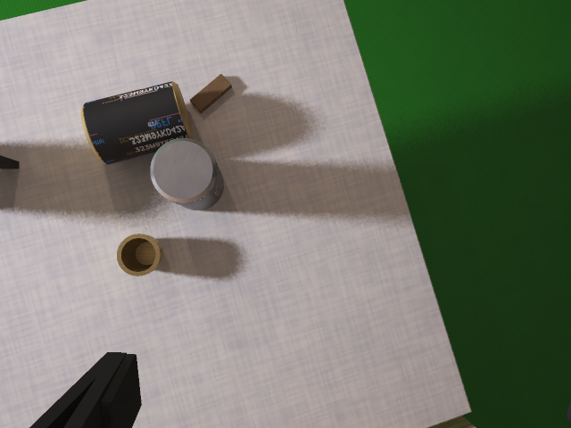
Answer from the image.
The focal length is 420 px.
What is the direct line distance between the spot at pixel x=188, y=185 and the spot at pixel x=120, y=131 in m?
0.116
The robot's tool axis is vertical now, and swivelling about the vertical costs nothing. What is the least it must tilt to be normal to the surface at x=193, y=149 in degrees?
1
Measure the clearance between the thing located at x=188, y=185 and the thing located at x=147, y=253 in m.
0.049
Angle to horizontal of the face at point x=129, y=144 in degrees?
51
